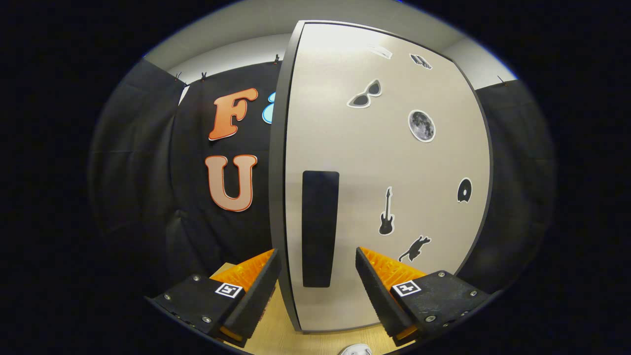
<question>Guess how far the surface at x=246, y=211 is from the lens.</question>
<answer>about 0.71 meters</answer>
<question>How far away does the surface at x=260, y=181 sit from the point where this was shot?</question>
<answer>about 0.70 meters</answer>
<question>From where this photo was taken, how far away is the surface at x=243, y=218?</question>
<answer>about 0.71 meters</answer>
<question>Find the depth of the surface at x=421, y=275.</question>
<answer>about 0.08 meters</answer>
